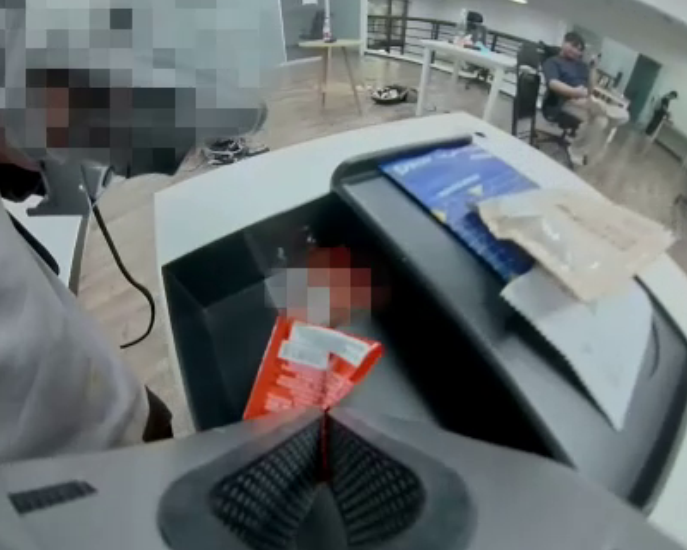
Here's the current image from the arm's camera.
depth reading for pixel (349, 110) (cm)	248.7
depth reading for pixel (505, 203) (cm)	12.4
depth reading for pixel (536, 389) (cm)	8.7
depth reading for pixel (255, 303) (cm)	18.3
depth reading for pixel (299, 282) (cm)	18.9
depth reading for pixel (143, 83) (cm)	8.8
distance camera to pixel (454, 222) (cm)	13.8
